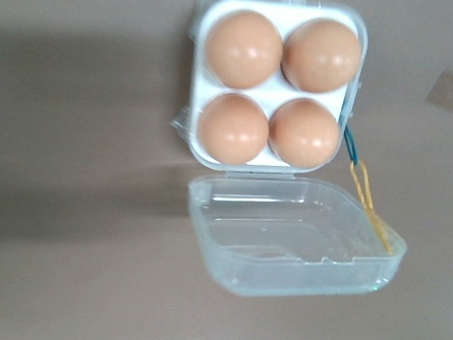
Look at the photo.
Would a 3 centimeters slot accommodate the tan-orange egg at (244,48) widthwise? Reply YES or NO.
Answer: NO
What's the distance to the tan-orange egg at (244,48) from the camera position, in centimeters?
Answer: 20.9 centimeters
